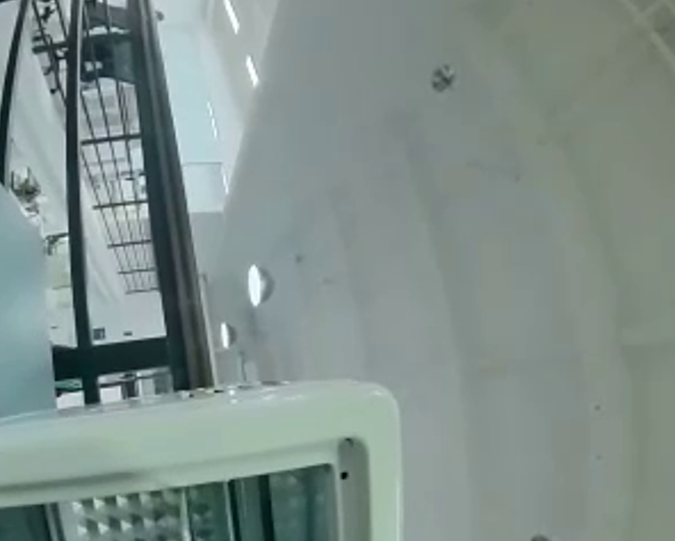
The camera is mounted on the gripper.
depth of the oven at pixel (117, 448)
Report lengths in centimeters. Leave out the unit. 8.2
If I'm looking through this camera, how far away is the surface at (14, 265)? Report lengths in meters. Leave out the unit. 0.315
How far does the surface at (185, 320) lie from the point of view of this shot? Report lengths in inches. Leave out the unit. 22.9
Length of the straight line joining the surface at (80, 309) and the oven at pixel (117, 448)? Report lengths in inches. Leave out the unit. 23.3
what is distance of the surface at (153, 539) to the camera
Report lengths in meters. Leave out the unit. 0.243
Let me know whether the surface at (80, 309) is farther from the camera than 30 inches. nope
